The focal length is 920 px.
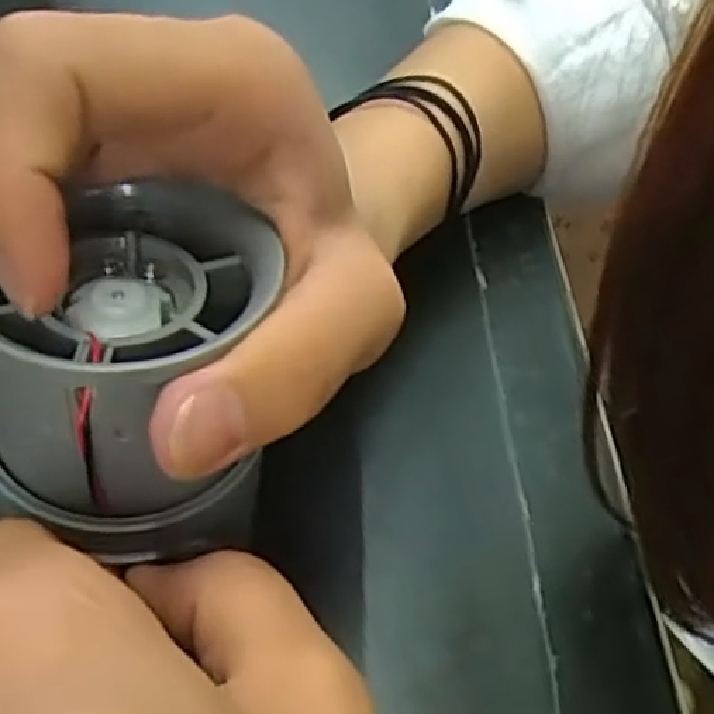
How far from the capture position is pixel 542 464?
0.806ft

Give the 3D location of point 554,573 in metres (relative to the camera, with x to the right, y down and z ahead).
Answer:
(0.047, 0.052, 0.226)

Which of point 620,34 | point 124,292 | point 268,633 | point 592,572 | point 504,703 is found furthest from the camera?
point 620,34

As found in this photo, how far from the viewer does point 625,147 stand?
307mm

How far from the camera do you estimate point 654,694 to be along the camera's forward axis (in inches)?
8.28

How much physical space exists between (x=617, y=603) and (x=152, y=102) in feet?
0.524

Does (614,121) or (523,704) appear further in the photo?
(614,121)

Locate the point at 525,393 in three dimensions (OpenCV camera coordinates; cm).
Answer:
(4.7, 1.0, 26.1)

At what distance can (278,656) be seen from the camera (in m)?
0.132

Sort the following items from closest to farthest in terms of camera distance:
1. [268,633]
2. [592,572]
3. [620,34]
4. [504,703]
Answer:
[268,633] → [504,703] → [592,572] → [620,34]

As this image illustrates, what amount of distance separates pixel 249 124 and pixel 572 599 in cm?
13.9

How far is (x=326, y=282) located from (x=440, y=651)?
9.6cm

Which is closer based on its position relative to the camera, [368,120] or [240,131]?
[240,131]

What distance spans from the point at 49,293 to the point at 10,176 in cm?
1.8

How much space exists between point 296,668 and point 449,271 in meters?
0.185

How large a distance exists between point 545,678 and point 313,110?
0.132m

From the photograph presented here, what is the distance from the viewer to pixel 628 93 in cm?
29.7

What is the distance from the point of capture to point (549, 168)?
29.8 centimetres

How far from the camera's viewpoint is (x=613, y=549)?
0.760 ft

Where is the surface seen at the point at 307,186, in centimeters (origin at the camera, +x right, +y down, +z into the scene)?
(-0.9, -2.9, 15.7)

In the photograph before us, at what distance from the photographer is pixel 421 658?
0.204m

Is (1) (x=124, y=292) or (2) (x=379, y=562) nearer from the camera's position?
(1) (x=124, y=292)

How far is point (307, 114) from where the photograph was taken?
153 mm
